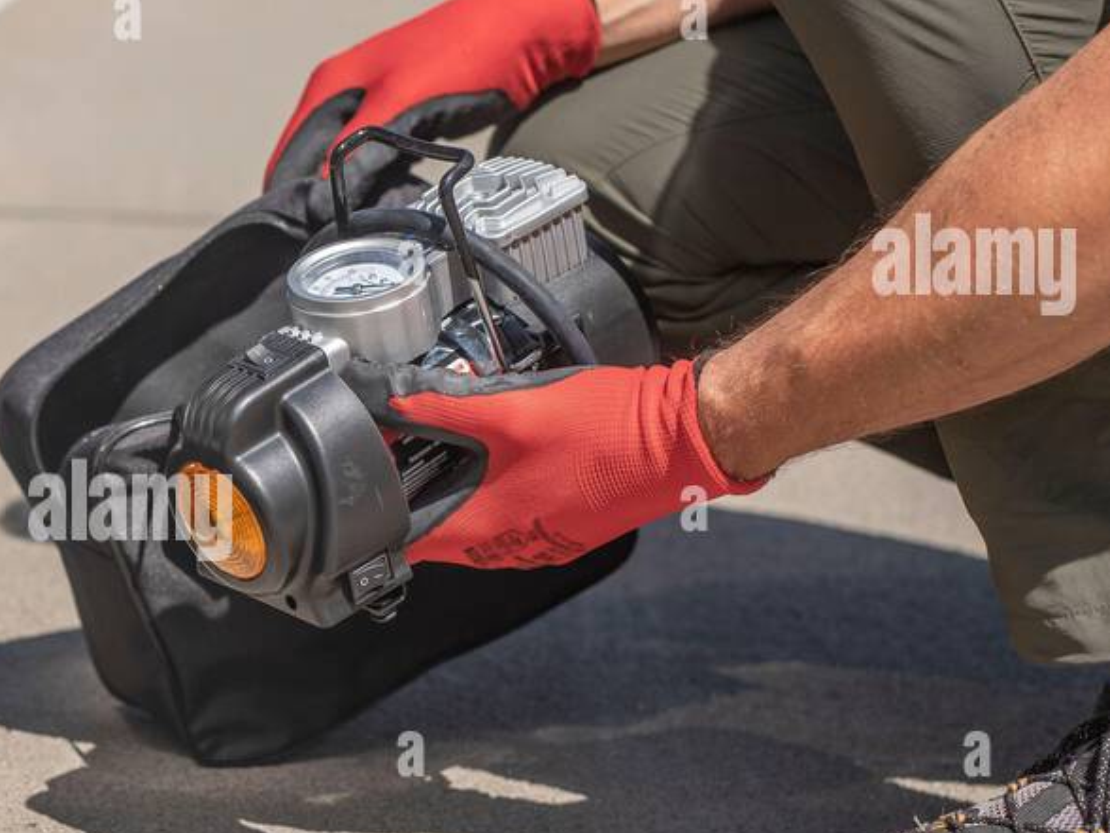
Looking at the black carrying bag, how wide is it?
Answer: 0.25 m
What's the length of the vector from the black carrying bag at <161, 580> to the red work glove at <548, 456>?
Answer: 0.22 m
